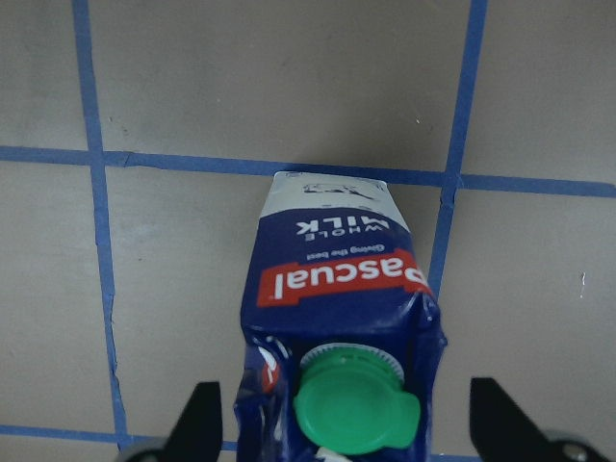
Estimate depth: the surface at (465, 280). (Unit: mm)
Approximately 321 mm.
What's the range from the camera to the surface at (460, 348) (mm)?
It's about 340 mm away.
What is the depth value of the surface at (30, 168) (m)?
It's about 0.302 m away.
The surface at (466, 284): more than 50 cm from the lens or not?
No
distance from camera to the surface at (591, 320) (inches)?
It's 13.0 in away.
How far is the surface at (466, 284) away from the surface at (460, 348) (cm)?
Approximately 5.4 cm.
